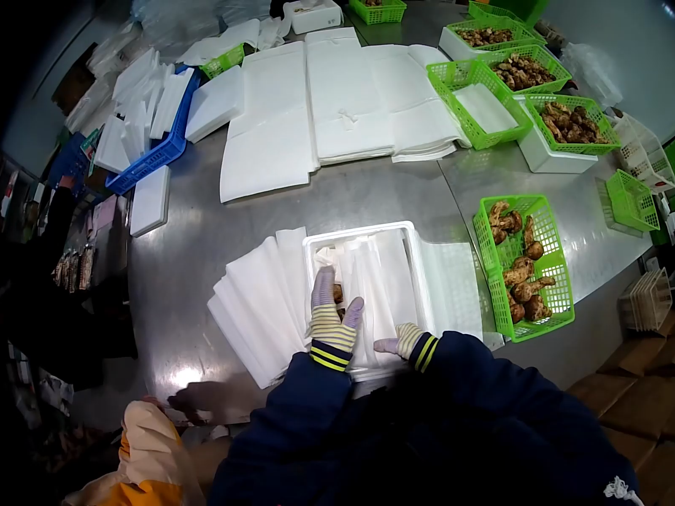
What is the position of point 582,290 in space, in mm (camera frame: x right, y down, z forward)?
(739, 103, 519)

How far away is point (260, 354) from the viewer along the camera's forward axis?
53.5 cm

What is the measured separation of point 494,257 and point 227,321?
64.5 centimetres

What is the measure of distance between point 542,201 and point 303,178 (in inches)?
25.32

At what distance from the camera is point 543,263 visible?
52.6 cm

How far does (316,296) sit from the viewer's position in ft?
1.320

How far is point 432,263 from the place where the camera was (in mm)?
592

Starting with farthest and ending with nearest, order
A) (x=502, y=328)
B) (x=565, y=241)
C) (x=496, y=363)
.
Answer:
(x=565, y=241), (x=502, y=328), (x=496, y=363)

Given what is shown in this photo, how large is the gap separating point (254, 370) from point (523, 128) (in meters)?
1.016

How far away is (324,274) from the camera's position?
408 mm

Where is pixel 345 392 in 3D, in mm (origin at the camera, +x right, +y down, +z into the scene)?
(6, 202, 339)

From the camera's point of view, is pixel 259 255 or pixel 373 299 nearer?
pixel 373 299

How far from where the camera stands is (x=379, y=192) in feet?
2.123

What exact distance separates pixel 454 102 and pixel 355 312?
26.33 inches

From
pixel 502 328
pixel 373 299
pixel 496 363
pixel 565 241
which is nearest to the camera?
pixel 496 363

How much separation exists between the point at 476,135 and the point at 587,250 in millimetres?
522

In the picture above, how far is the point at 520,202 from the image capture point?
52.7 centimetres

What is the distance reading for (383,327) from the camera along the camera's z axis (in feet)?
1.456

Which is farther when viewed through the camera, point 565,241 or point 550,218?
point 565,241

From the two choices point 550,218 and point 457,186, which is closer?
point 550,218

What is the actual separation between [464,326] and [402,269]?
23.4 cm

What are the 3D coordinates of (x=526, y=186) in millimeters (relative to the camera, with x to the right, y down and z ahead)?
(577, -222, 630)

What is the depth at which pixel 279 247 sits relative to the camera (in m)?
0.603
